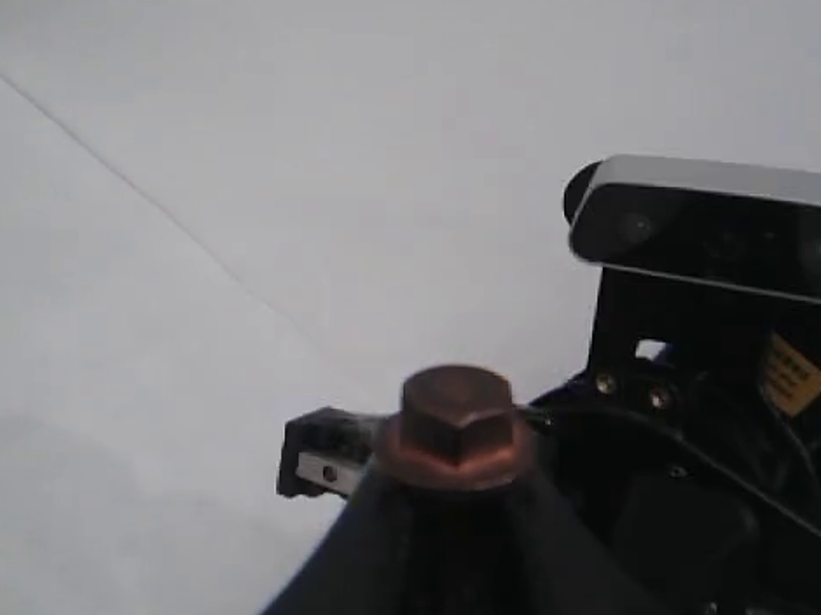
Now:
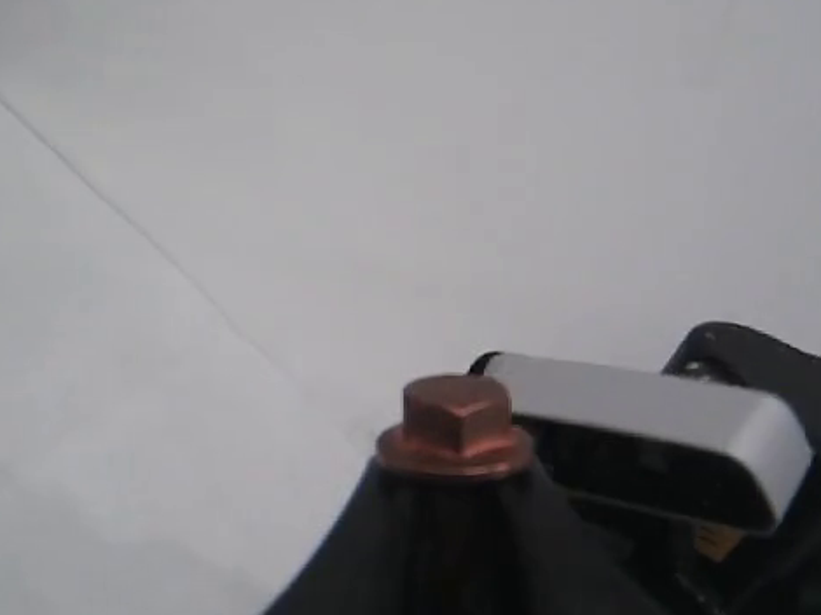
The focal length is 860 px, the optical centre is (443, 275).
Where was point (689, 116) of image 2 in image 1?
[679, 47]
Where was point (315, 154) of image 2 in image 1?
[311, 108]
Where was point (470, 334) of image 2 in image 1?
[477, 277]
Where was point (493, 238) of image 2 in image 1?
[492, 181]
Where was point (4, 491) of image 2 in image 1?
[30, 442]
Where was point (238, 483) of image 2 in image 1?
[255, 431]
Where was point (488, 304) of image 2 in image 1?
[490, 248]
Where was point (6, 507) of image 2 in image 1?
[33, 457]
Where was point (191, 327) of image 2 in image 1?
[199, 286]
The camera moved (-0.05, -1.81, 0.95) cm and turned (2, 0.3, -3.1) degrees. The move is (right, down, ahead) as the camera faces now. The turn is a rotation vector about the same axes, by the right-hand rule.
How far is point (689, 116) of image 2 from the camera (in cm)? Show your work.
Match in image 1: (679, 47)
Lens distortion: small
Corrected for the turn = (679, 47) rotated by (-2, -0.3, 3.1) degrees = (683, 92)
Disparity in y = 92 - 116 = -24 px
Pixels from centre = 92 - 275 = -183 px
Depth = (focal length * move down - pixels from centre * move ahead) / disparity = (860 * (-1.81) - (-183) * 0.95) / (-24) = (-1556.6 - (-173.85)) / (-24) = -1382.75 / (-24) = 57.6 cm
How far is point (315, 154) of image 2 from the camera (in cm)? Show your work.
Match in image 1: (311, 108)
Lens distortion: small
Corrected for the turn = (311, 108) rotated by (-2, -0.3, 3.1) degrees = (316, 132)
Disparity in y = 132 - 154 = -22 px
Pixels from centre = 132 - 275 = -143 px
Depth = (focal length * move down - pixels from centre * move ahead) / disparity = (860 * (-1.81) - (-143) * 0.95) / (-22) = (-1556.6 - (-135.85)) / (-22) = -1420.75 / (-22) = 64.6 cm
